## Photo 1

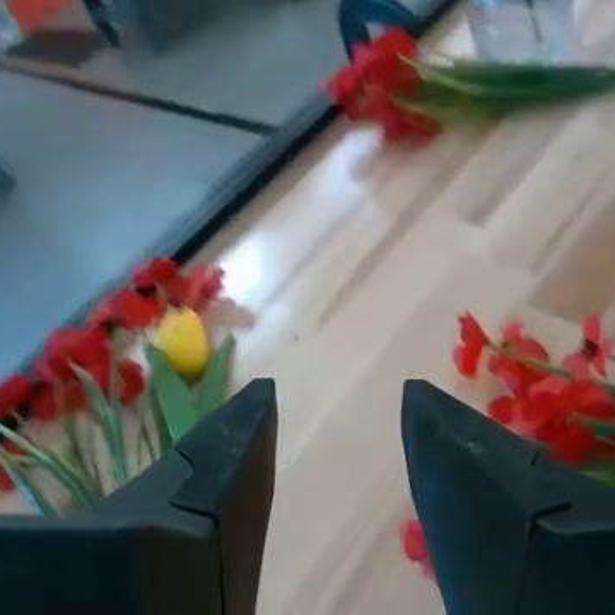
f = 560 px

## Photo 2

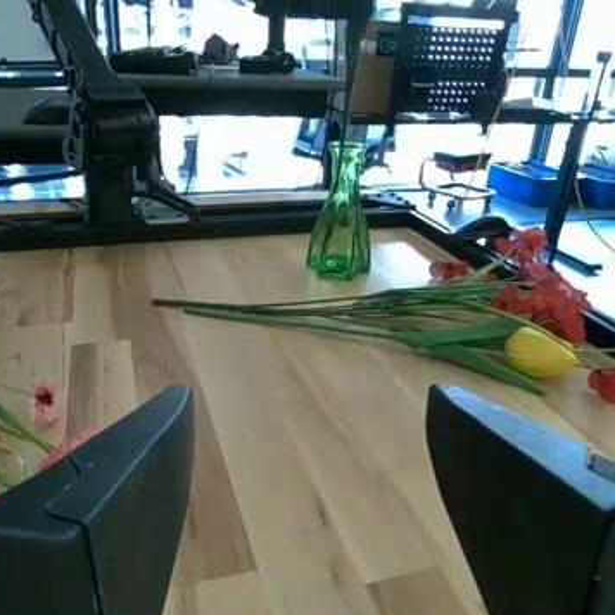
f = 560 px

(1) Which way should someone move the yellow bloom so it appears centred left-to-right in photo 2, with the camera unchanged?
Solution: left
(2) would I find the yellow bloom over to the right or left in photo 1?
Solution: left
